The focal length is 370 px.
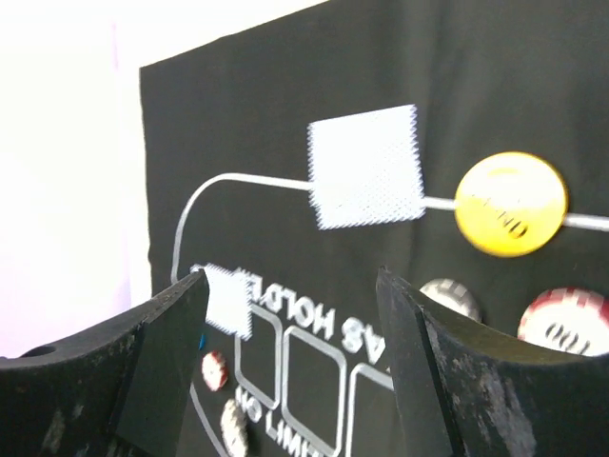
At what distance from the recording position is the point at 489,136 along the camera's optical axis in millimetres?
193

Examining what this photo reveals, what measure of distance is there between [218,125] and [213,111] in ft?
0.055

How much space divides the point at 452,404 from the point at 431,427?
0.017 meters

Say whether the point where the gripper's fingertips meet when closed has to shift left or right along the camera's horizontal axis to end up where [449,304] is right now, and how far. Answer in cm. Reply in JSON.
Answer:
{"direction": "right", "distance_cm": 8.5}

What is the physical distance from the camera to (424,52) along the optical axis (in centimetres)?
21.5

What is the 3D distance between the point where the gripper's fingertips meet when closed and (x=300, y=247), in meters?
0.161

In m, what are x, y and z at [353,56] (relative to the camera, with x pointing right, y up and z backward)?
(0.031, 0.118, -0.252)

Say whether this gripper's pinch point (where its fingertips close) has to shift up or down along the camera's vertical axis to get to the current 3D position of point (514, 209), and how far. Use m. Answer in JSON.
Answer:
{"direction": "up", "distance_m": 0.030}

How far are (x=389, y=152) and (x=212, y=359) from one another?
1.041 ft

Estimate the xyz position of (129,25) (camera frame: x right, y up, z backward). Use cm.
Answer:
(-25.9, 29.9, -53.9)

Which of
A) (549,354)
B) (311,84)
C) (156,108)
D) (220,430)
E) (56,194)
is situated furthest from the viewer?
(56,194)

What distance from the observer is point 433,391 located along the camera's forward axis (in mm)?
87

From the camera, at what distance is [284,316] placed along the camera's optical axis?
335 mm

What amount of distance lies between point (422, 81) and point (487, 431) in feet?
0.654

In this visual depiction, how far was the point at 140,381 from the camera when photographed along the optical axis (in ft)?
0.293

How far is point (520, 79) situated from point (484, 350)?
161mm

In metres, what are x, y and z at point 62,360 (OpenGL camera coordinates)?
(-0.044, -0.023, -0.067)

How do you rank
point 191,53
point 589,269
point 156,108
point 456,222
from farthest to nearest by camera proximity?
point 156,108 > point 191,53 > point 456,222 > point 589,269

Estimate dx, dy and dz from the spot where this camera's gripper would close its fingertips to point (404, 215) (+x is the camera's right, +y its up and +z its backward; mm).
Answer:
(67, 29, -85)

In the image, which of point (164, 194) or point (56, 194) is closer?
point (164, 194)

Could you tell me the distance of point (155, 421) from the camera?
0.320ft

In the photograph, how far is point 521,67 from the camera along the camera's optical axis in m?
0.179

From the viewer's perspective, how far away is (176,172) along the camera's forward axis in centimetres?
46.9

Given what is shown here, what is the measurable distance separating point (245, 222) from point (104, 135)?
399 millimetres

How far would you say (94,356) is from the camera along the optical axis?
0.072 metres

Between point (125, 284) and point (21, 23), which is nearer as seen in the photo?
point (21, 23)

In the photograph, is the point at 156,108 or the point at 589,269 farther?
the point at 156,108
